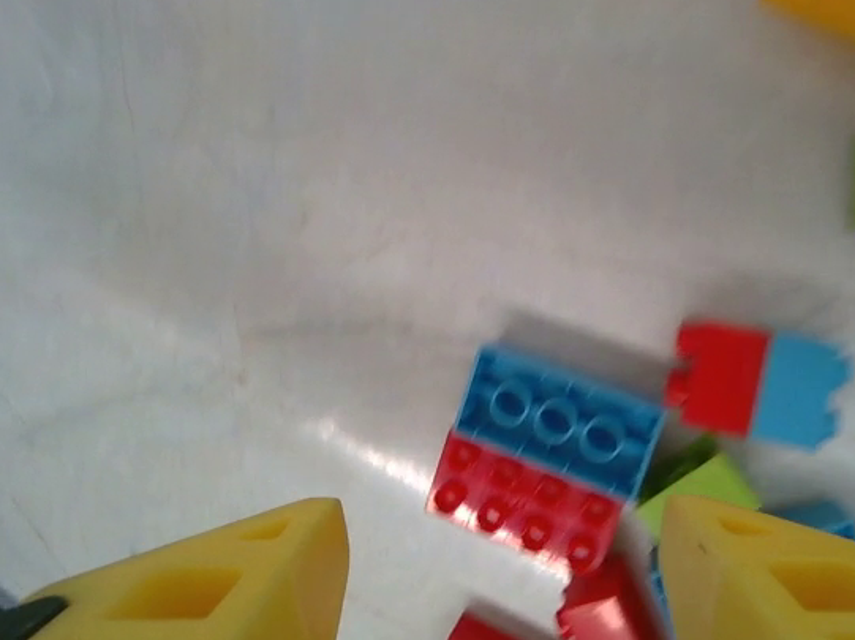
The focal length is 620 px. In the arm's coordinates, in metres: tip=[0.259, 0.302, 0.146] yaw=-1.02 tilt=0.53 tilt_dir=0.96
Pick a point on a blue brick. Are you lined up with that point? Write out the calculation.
Blue brick: at (561, 419)
Spot straight below the gripper: (579, 410)
Offset right in the picture: about -0.006 m
Offset up in the picture: about -0.004 m
Picture right, in the arm's axes = (cos(yaw), sin(yaw)) = (cos(-1.02), sin(-1.02)) = (0.523, -0.852)
Picture up, in the arm's axes = (-sin(yaw), cos(yaw)) = (0.852, 0.523)
Move = offset right * picture right + offset up * picture up = -0.006 * (0.523, -0.852) + (-0.004) * (0.852, 0.523) = (-0.007, 0.003) m
Goal = tip + move = (0.259, 0.302) + (-0.007, 0.003) = (0.252, 0.305) m
Distance to move = sqrt((-0.007)^2 + 0.003^2) = 0.008 m
Lined up (within 0.02 m)? 0.008 < 0.02, so yes
